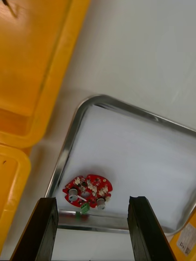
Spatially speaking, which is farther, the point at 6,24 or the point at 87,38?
the point at 87,38

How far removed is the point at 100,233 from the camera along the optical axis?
0.375 metres

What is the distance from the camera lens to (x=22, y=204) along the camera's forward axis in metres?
0.294

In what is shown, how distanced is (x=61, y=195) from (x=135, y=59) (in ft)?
0.901

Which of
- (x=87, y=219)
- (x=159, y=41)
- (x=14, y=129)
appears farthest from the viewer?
(x=87, y=219)

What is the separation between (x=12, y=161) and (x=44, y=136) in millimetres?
67

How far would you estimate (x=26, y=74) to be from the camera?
0.225m

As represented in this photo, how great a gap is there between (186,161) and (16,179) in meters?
0.338

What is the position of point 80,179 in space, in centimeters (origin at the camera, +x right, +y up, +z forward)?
(-2.4, -9.6, 28.8)

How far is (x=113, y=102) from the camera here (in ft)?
0.791

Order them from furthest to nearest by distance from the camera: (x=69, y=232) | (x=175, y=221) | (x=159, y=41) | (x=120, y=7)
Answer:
(x=175, y=221), (x=69, y=232), (x=159, y=41), (x=120, y=7)

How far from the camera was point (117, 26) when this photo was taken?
0.235 m

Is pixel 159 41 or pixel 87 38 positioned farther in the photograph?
pixel 159 41

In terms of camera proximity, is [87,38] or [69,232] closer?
[87,38]

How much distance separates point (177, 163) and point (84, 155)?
0.692ft

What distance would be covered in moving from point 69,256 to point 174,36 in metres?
0.506

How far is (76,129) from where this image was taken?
24.9 cm

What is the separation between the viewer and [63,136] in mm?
270

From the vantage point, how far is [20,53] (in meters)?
0.215

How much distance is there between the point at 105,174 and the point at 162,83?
7.84 inches

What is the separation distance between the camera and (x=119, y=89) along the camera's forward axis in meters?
0.267

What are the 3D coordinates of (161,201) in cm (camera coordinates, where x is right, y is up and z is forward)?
(15.8, -17.5, 37.3)

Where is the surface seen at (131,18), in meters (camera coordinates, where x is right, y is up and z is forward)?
(0.056, 0.161, 0.236)
